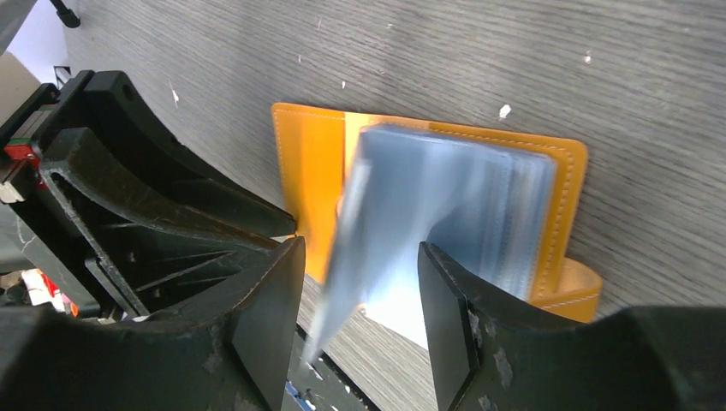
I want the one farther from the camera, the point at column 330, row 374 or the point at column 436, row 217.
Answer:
The point at column 330, row 374
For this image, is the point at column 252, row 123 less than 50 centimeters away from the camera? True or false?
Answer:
True
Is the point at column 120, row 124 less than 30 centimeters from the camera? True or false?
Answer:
True
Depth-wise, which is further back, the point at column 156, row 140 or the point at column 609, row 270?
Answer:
The point at column 156, row 140
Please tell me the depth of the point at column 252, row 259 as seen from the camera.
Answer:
20 centimeters
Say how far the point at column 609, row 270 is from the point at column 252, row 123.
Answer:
21 centimeters
